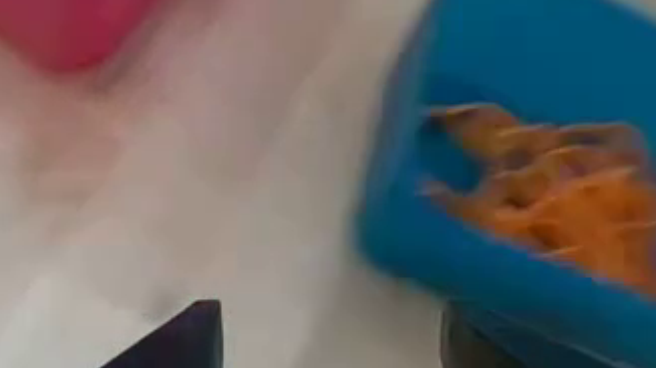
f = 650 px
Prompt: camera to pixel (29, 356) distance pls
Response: 20.2 centimetres

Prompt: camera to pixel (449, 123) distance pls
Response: 29.8 centimetres

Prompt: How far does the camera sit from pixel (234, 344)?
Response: 22.8 centimetres

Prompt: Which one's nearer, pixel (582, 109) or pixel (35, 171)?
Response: pixel (35, 171)

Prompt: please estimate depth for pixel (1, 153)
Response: 22.6 centimetres

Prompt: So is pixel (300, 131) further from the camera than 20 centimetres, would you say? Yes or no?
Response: yes

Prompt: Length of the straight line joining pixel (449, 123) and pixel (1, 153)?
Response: 18.6 centimetres

